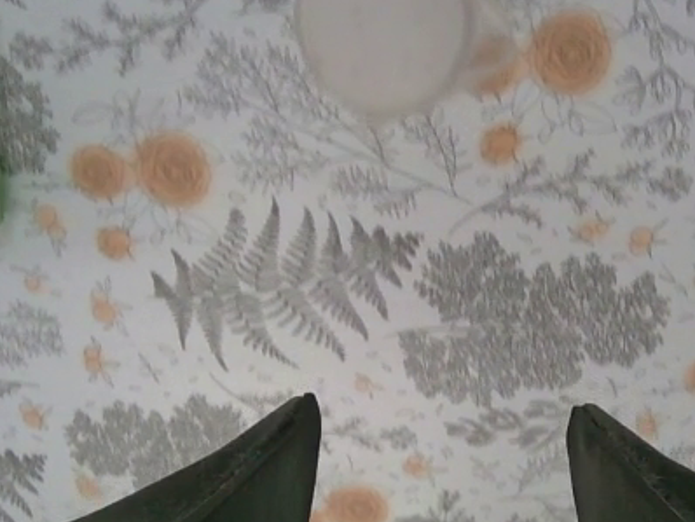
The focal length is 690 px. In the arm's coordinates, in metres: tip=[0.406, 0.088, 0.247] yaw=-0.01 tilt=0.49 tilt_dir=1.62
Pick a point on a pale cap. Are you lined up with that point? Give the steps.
Pale cap: at (386, 14)
Spot straight below the gripper: (464, 197)
Offset right in the image ≈ -0.013 m
Offset up in the image ≈ 0.081 m
Image right, in the arm's axes = (cos(yaw), sin(yaw)) = (cos(-0.01), sin(-0.01)) = (1.000, -0.010)
Image up, in the arm's axes = (-sin(yaw), cos(yaw)) = (0.010, 1.000)
Move = offset right × image right + offset up × image up = -0.013 × (1.000, -0.010) + 0.081 × (0.010, 1.000) = (-0.012, 0.081) m
Target = tip + move = (0.406, 0.088) + (-0.012, 0.081) = (0.394, 0.169) m
Length of the move = √((-0.012)² + 0.081²) = 0.082 m
Lined up (within 0.02 m)? 0.082 ≥ 0.02, so no
